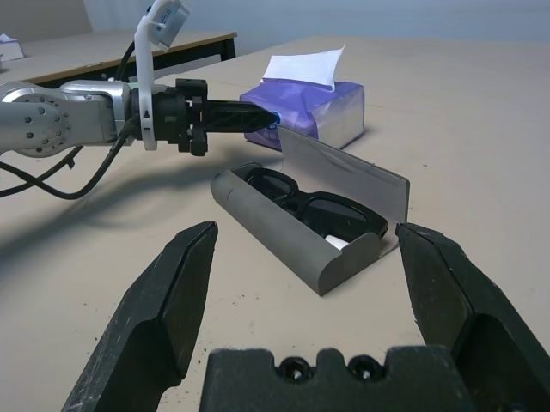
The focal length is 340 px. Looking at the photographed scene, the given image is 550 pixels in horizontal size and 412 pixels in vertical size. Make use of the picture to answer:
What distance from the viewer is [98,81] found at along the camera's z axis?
0.287 metres

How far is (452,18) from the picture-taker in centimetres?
115.3

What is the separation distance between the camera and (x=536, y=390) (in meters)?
0.061

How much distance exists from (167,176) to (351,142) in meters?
0.216

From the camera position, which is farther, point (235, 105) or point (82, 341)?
point (235, 105)

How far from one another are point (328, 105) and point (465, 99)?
0.284m

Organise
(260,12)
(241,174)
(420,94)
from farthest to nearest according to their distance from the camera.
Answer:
1. (260,12)
2. (420,94)
3. (241,174)

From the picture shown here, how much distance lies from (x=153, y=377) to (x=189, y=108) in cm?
25.5

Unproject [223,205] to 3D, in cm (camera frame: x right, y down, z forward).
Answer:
(-4.1, 0.2, 29.1)

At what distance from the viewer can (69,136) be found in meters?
0.272

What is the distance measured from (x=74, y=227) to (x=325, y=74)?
11.54 inches

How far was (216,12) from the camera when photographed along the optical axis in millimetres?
2027

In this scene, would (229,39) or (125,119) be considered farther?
(229,39)

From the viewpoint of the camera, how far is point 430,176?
327 mm

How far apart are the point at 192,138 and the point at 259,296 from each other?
159 millimetres

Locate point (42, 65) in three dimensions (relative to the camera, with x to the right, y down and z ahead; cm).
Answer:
(-74.4, -44.7, 108.4)

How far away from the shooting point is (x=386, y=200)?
247mm

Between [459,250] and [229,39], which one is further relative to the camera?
[229,39]

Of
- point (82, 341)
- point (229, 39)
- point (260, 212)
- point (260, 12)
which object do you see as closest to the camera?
point (82, 341)

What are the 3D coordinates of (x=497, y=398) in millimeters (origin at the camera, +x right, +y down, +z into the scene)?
(47, 41, 71)

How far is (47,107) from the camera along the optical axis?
253 millimetres

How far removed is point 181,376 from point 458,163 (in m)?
0.343

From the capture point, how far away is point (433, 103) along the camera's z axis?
502 mm
